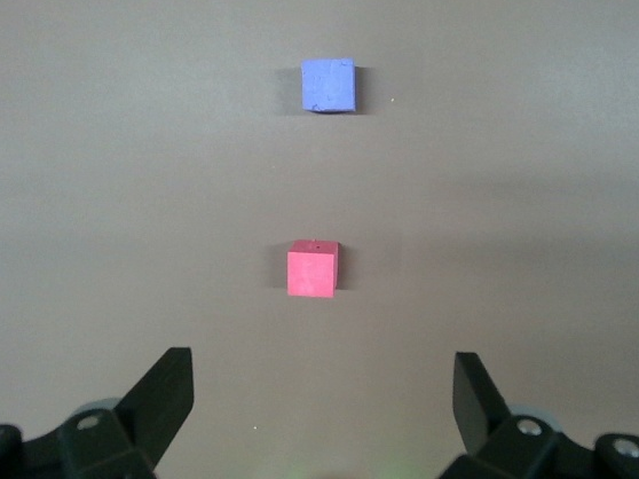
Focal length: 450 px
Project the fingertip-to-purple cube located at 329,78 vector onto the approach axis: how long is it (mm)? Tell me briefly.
Around 384 millimetres to go.
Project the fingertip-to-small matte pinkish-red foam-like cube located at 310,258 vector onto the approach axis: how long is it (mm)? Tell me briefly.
Around 403 millimetres to go.
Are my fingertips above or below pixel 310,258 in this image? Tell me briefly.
The fingertips appear below pixel 310,258 in the image.
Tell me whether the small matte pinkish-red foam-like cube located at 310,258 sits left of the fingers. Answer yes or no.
yes
